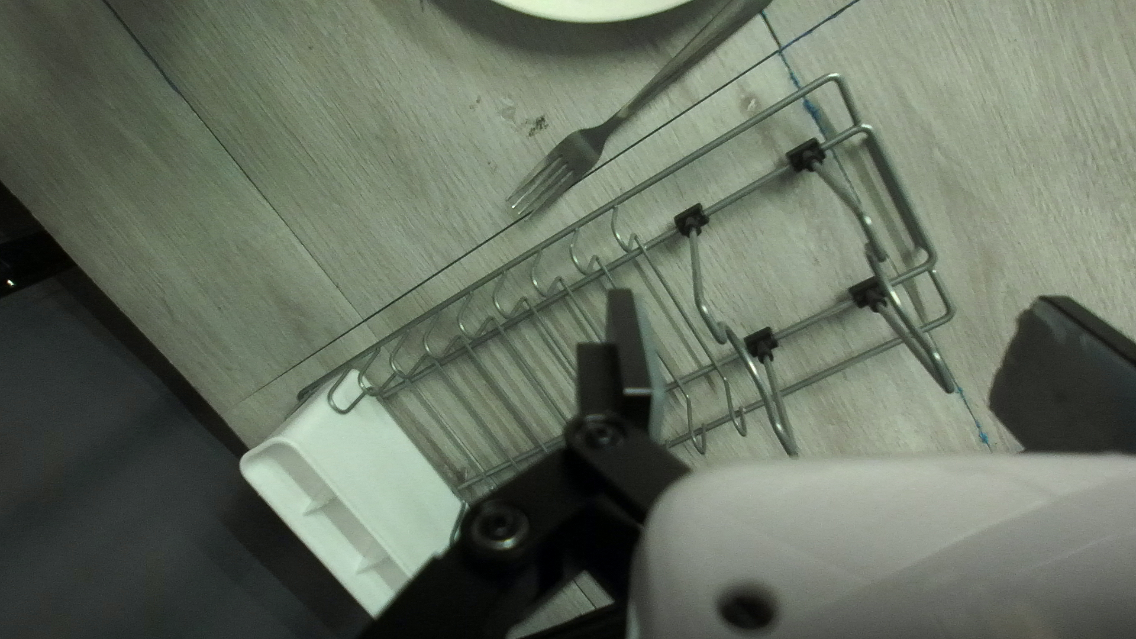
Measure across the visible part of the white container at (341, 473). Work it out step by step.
True size ≈ 9.4 cm
Edge pixels: (303, 541), (412, 443)
Size in pixels = √((412 - 303)² + (541 - 443)²) = 147 px
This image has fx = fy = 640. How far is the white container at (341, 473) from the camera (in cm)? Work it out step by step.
Distance = focal length · true size / size in pixels = 640 · 9.4 / 147 = 40.9 cm
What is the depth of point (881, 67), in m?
0.333
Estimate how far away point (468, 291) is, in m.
0.396
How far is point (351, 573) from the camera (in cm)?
40.4
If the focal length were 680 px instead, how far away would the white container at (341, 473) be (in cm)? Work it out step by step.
Distance = focal length · true size / size in pixels = 680 · 9.4 / 147 = 43.5 cm
